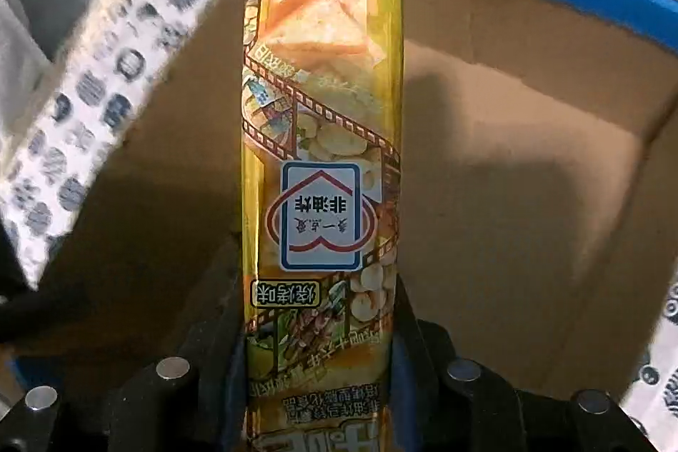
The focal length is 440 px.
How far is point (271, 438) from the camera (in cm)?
9.0
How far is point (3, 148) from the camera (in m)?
0.401
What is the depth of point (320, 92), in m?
0.096
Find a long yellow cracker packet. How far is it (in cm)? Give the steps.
Pixel: (321, 83)
Edges: (245, 288), (395, 288)
Size in pixels = 395 − 245 = 150 px
Real size ≈ 3.3 cm
Distance = focal length × real size ÷ size in pixels = 440 × 3.3 ÷ 150 = 9.7 cm
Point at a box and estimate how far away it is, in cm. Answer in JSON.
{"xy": [559, 90], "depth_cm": 23.2}
